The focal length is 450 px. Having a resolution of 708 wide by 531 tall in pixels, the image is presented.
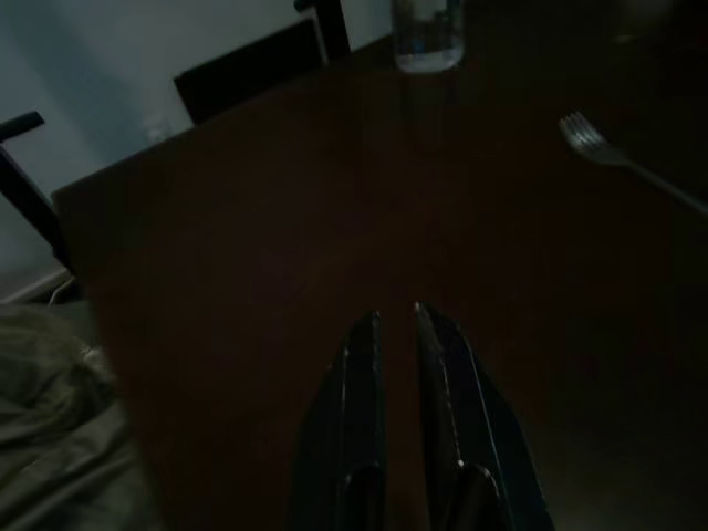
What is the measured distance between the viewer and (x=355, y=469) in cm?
6.5

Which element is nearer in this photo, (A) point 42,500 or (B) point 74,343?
(A) point 42,500

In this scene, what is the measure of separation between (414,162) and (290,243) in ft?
0.417

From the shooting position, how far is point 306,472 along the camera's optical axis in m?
0.069

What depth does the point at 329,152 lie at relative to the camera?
0.410m

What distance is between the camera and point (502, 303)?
0.255 m

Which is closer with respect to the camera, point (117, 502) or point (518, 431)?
point (518, 431)

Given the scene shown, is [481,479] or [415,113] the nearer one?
[481,479]

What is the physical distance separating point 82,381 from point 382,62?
61.0 centimetres

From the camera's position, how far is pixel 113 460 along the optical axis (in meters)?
0.563

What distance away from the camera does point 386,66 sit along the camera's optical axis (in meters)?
0.517

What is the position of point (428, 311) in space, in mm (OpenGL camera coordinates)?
(16, -10, -101)

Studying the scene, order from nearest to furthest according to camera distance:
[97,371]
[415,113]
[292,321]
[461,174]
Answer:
[292,321]
[461,174]
[415,113]
[97,371]

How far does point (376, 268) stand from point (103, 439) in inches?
19.19

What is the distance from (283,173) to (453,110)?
0.170 metres

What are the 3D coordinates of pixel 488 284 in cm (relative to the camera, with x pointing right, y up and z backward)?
(7.8, -1.2, -26.7)

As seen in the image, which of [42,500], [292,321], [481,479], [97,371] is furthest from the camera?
[97,371]

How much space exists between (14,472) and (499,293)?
2.040ft

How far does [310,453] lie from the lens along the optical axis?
0.238 feet

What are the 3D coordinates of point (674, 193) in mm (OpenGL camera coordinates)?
(207, 47, -290)

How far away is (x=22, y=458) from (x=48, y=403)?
8.7 cm

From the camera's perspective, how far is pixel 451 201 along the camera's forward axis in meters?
0.328

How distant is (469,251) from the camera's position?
290 mm
